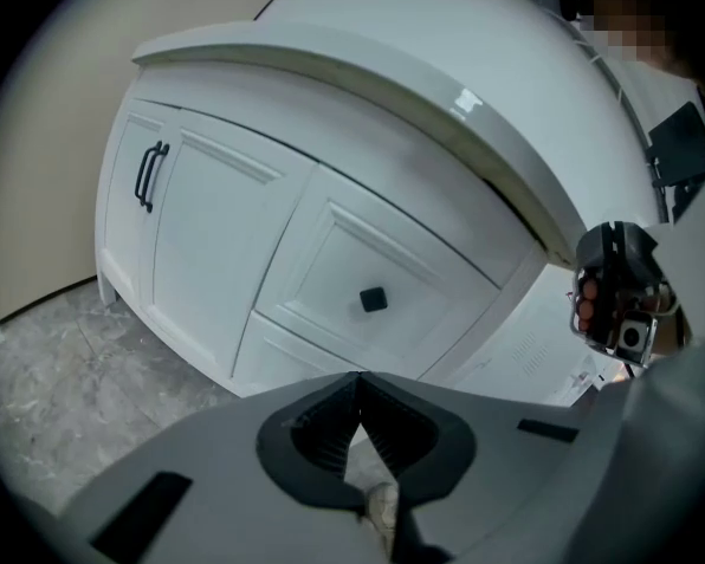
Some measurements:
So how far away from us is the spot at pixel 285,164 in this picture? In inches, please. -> 7.9 inches
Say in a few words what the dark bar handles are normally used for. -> Pulling the cabinet doors open.
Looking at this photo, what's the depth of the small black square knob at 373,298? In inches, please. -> 8.8 inches
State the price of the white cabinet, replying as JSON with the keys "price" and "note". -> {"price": null, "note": "The price can't be told from the photo."}
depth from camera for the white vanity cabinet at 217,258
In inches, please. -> 9.8 inches
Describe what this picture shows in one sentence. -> A wide-angle view over a gripper shows a white cabinet with dark handles and a dark square knob, standing on a grey marbled floor beside a beige wall.
